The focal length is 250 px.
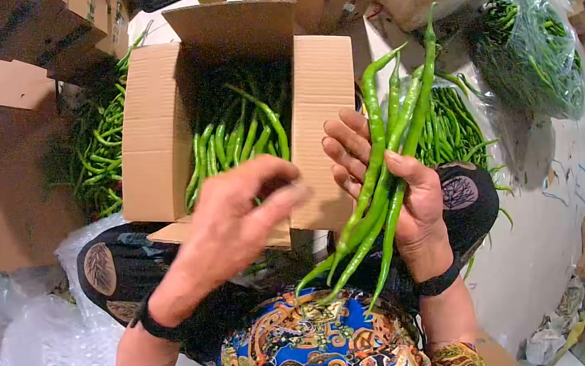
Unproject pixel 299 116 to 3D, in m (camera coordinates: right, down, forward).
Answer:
(0.011, -0.093, 0.344)

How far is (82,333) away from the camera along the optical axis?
42.3cm

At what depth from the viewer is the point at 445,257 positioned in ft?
0.817

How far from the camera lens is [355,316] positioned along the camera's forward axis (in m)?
0.323

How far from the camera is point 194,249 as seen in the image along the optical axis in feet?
0.583

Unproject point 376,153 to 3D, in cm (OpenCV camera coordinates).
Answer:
(8.1, -2.8, 23.1)

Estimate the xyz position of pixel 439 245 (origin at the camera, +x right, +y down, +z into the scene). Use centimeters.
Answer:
(17.1, 6.8, 24.8)

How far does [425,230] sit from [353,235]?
8.4 centimetres

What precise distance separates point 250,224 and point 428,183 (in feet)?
0.552

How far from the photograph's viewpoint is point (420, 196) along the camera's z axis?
0.223m

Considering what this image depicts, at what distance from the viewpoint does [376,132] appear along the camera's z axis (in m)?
0.229

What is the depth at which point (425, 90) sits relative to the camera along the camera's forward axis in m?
0.218

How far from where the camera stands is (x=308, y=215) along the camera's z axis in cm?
35.3

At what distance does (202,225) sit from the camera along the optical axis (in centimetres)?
17.9
